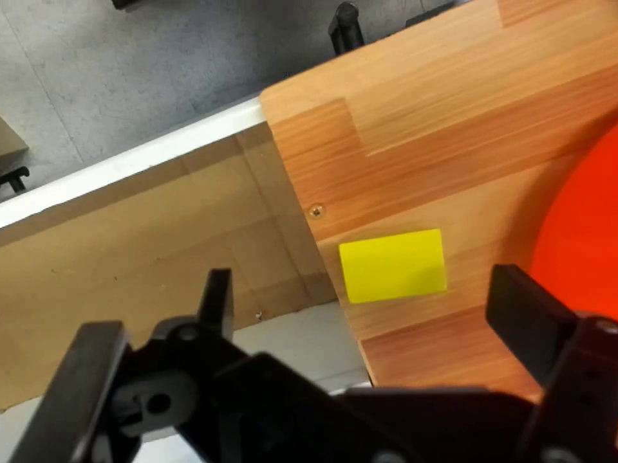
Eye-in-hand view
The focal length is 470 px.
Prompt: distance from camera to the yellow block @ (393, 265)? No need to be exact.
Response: 23 centimetres from the camera.

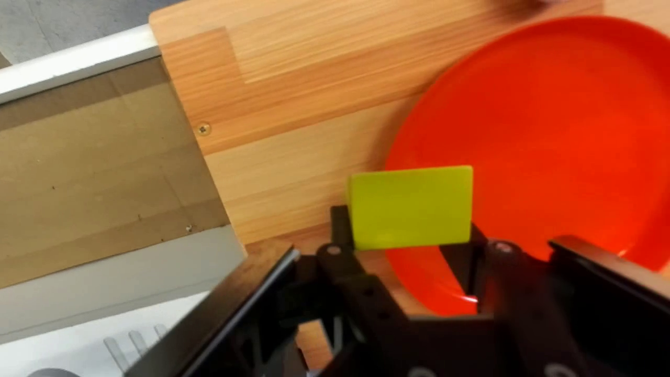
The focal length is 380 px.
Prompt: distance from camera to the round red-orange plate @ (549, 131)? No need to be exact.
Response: 22 centimetres from the camera.

